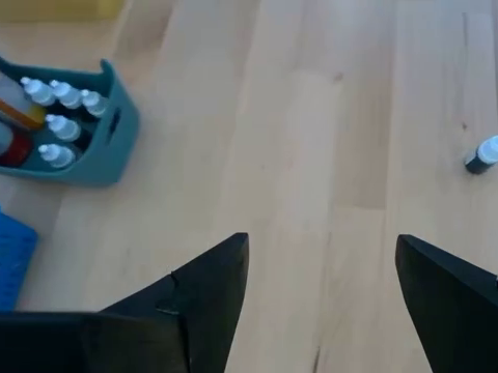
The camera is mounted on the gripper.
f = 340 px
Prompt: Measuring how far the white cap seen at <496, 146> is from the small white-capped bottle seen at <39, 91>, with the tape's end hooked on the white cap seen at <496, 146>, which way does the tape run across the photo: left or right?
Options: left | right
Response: left

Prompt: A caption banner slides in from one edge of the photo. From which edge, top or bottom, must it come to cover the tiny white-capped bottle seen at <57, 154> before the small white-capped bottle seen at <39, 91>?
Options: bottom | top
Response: bottom

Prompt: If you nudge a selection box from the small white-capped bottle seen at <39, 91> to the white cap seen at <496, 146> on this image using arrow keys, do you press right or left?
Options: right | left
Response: right

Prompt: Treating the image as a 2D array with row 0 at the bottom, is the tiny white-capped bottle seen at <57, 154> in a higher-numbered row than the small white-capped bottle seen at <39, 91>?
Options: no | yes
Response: no

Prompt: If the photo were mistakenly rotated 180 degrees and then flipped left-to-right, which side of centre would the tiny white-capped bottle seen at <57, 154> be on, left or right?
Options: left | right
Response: left

